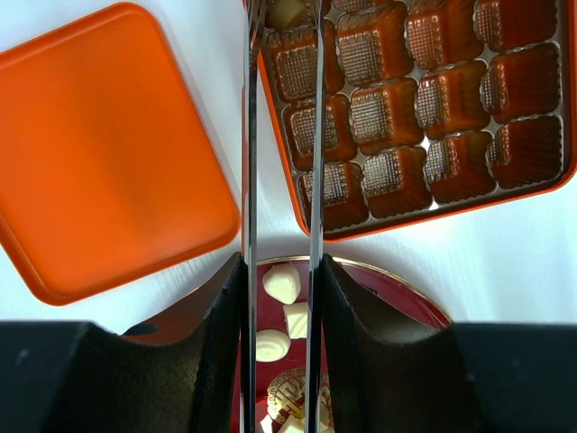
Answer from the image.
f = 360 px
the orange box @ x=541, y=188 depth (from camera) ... 228 millimetres
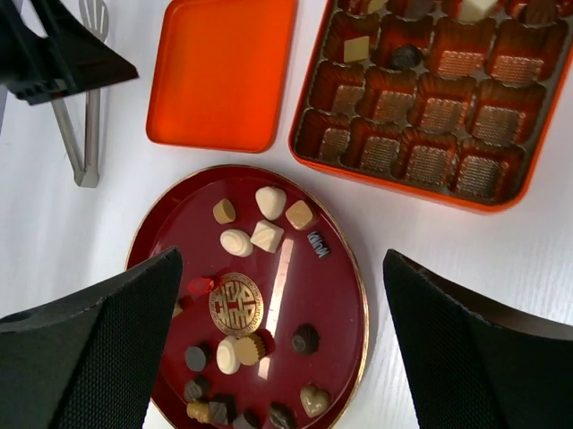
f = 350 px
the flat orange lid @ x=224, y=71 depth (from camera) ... 407 millimetres
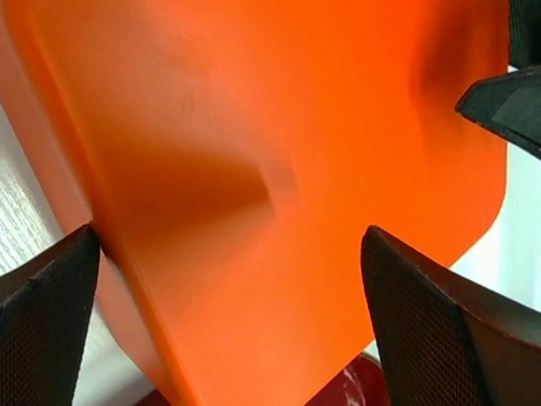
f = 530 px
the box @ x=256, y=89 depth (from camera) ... 144 millimetres
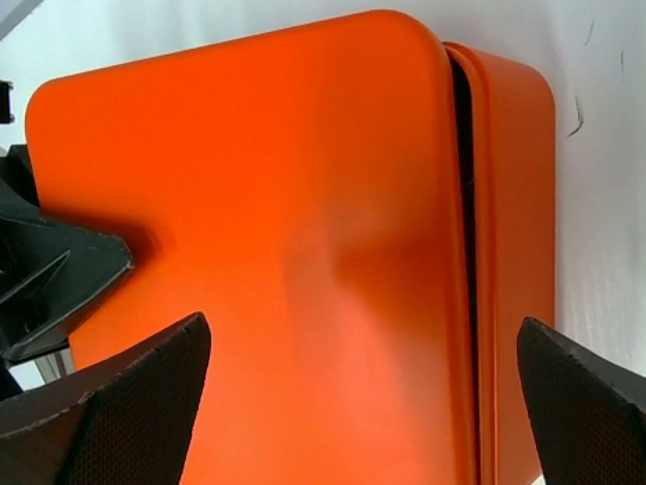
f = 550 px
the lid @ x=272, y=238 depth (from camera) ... 193 millimetres
